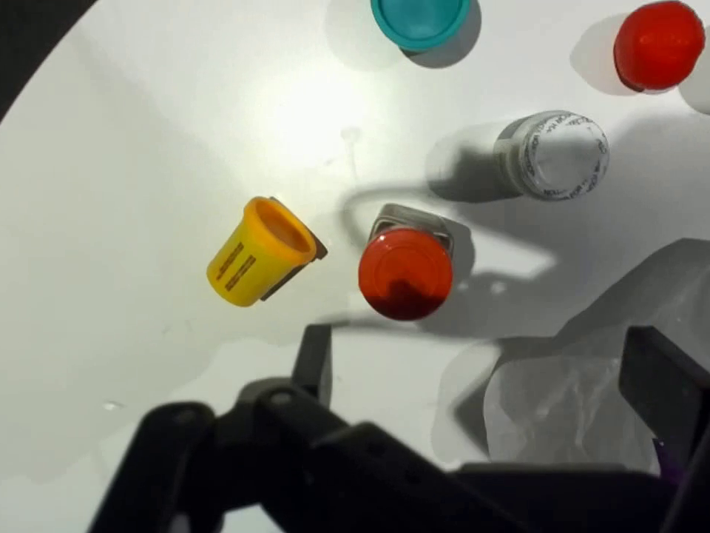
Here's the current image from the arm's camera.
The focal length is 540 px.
Q: Next: the spot at pixel (633,292) or the red-capped spice bottle at (406,274), which is closer to the camera?
A: The red-capped spice bottle at (406,274) is nearer.
Q: Measure the red-capped spice bottle at (406,274) to the spot at pixel (407,132), straight line. [inches] Roughly is fine.
A: It's about 5 inches.
Q: Quick one: depth of the spot at pixel (542,330) (inches)? Roughly is fine.
A: It's roughly 14 inches from the lens.
Q: What's the distance to the spot at pixel (407,132) from the camera position (inches)? Roughly is fine.
A: About 13 inches from the camera.
Q: Range to the spot at pixel (51,437) (inches)? Roughly is fine.
A: It's about 16 inches away.
Q: How far does the spot at pixel (384,57) lie from the point of view of this shot (inches)? Roughly is fine.
A: The spot at pixel (384,57) sits about 13 inches away.
Q: the camera and the spot at pixel (535,374) less than 20 inches apart?
A: yes
